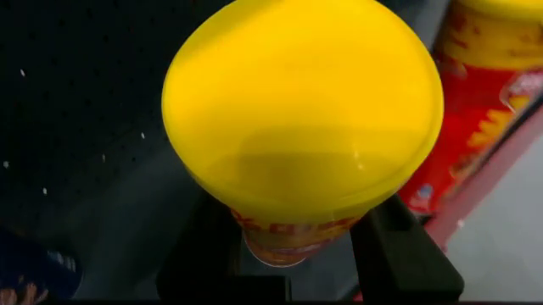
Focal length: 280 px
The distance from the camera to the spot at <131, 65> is thirty-one centimetres.
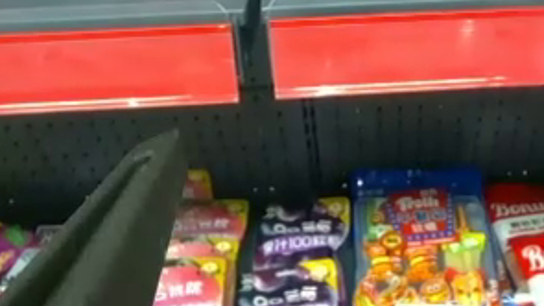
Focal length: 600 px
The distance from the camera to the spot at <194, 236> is seventy-two centimetres.
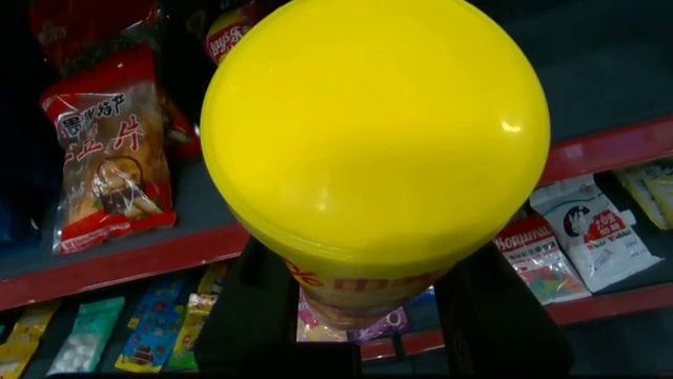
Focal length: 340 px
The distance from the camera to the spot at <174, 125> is fifty-two centimetres.
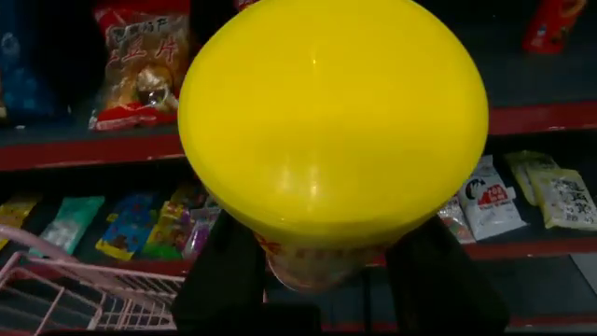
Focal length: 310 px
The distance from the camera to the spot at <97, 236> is eighty-six centimetres.
